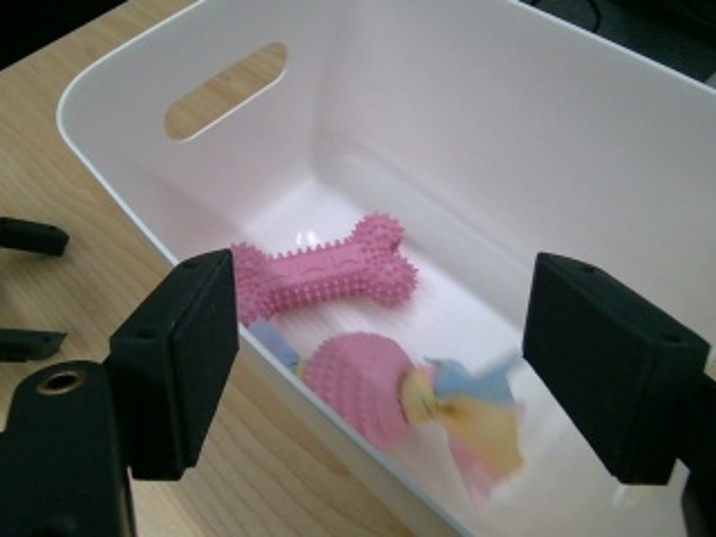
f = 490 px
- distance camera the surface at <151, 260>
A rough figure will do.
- 32 cm
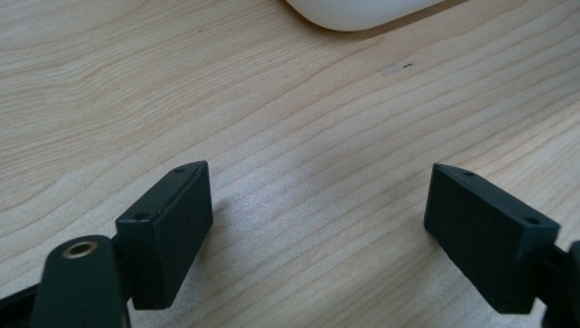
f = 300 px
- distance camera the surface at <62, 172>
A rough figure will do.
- 11 cm
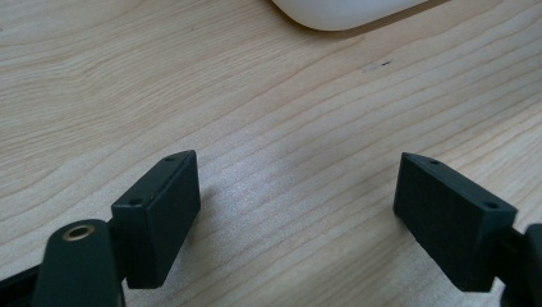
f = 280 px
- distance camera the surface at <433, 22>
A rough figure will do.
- 16 cm
